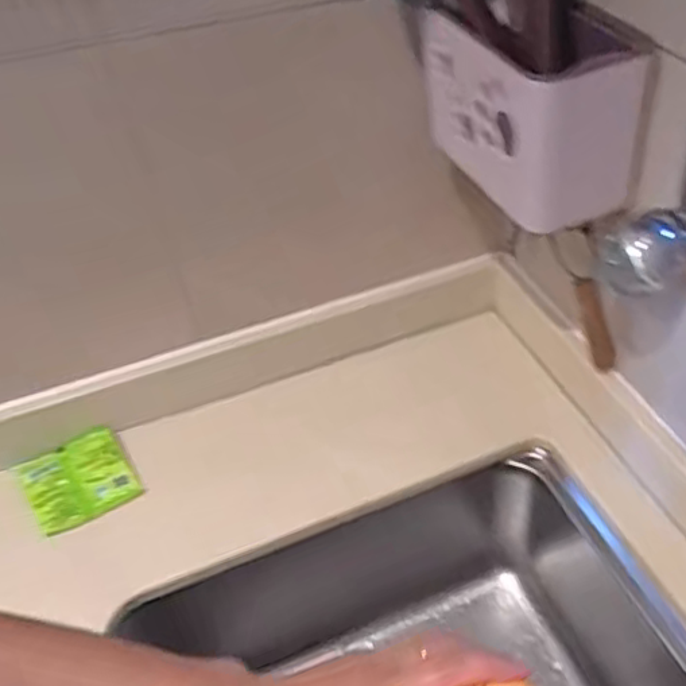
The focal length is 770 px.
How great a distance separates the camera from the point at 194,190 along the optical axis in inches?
30.73

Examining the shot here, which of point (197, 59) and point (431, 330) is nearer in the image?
point (197, 59)

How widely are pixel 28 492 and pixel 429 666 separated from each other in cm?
49.2

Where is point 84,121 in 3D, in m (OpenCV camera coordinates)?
(-0.205, -0.177, 0.659)

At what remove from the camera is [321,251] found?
2.900 ft

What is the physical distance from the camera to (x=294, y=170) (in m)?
0.798

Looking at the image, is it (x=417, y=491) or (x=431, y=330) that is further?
(x=431, y=330)

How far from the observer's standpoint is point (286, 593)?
0.866 meters

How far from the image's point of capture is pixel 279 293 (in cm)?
90.1

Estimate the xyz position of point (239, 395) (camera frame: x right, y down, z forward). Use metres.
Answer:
(-0.103, 0.056, 0.809)

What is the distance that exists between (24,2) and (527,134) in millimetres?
442

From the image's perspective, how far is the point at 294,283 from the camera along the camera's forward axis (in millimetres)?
902

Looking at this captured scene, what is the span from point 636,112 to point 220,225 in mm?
451

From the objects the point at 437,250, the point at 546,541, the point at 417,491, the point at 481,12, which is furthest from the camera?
the point at 437,250

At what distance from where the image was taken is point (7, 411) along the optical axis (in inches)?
29.26

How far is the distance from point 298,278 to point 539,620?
0.464 meters

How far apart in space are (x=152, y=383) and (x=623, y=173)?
1.561ft

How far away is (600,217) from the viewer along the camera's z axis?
1.894ft

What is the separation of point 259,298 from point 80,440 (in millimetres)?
250

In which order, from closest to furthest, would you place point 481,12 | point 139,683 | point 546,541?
point 139,683
point 481,12
point 546,541

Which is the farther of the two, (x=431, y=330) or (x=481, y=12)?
(x=431, y=330)

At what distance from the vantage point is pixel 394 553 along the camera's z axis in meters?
0.852

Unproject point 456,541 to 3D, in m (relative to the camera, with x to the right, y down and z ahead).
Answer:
(0.129, 0.223, 0.839)
